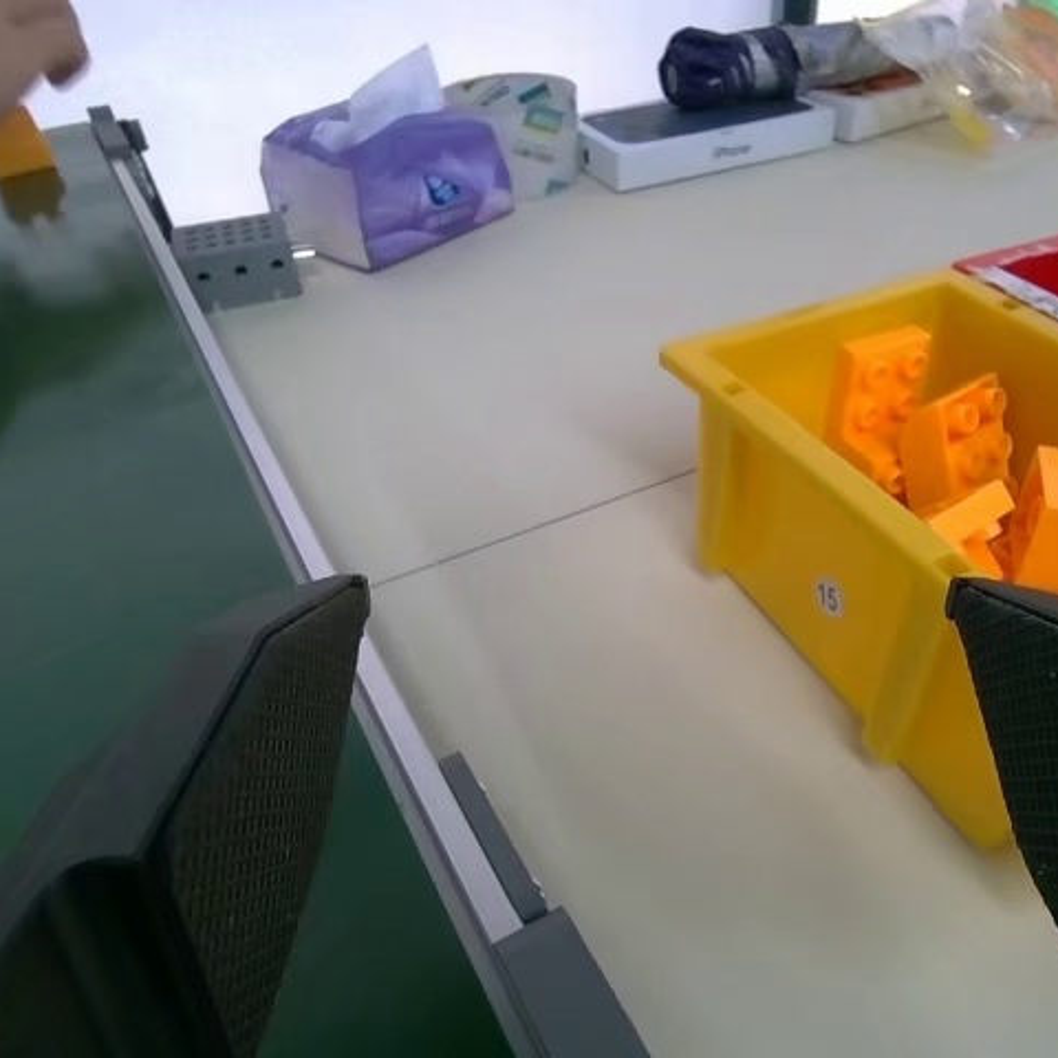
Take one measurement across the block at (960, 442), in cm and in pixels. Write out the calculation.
Real size ~ 3.3 cm
Edge pixels: (902, 457), (1005, 432)
Apparent size = sqrt((1005 - 902)**2 + (457 - 432)**2) = 106 px
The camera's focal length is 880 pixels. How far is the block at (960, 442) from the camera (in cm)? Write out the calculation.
Depth = focal length * real size / apparent size = 880 * 3.3 / 106 = 27.4 cm
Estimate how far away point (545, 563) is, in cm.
30.9
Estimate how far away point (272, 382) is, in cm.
41.6
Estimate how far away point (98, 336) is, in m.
0.296
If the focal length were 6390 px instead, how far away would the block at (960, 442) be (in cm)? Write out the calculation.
Depth = focal length * real size / apparent size = 6390 * 3.3 / 106 = 198.9 cm
